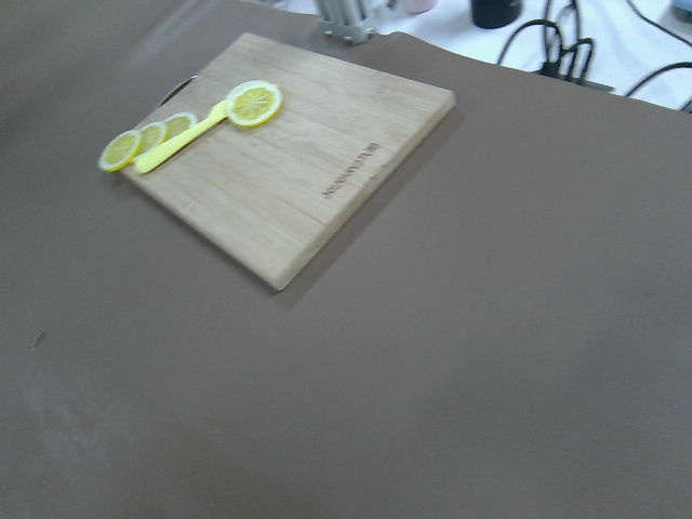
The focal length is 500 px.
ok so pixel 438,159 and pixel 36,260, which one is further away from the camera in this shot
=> pixel 36,260
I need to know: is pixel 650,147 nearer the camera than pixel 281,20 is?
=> yes
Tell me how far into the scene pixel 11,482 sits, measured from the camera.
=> 38.7cm
